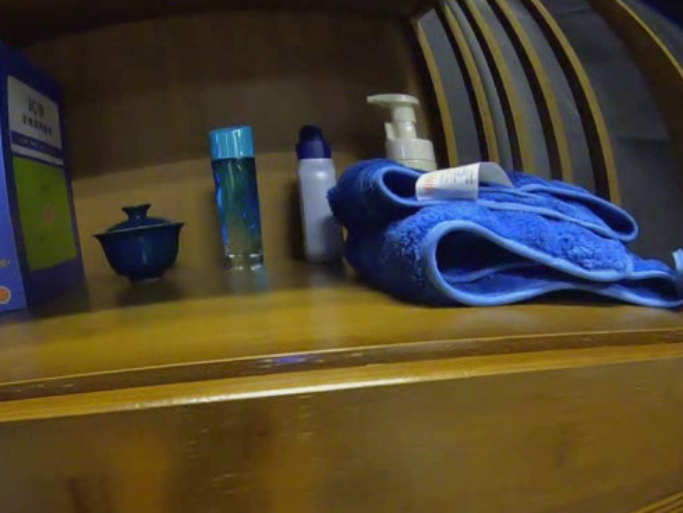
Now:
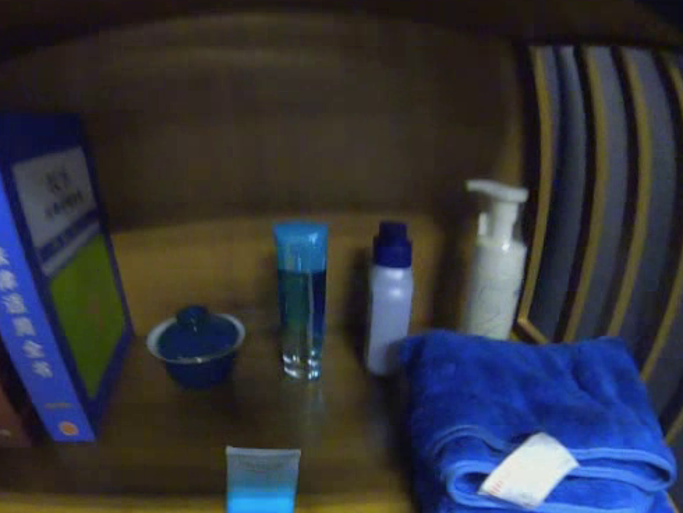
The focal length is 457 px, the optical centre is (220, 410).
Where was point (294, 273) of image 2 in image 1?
[226, 160]
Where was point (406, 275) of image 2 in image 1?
[327, 163]
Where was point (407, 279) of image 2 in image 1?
[329, 166]
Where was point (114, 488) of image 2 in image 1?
[34, 320]
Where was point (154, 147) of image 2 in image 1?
[114, 109]
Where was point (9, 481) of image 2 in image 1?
out of view
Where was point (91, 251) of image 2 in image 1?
[53, 172]
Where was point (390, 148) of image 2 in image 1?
[308, 101]
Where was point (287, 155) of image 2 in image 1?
[222, 110]
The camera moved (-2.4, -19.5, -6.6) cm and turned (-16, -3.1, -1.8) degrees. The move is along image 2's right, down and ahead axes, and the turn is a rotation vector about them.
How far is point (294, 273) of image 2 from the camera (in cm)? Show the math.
In image 1: (226, 160)
Lens distortion: too large to triangulate
Depth by eye ≈ 30.4 cm
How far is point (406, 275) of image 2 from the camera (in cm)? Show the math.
In image 1: (327, 163)
Lens distortion: too large to triangulate
Depth by eye ≈ 29.9 cm
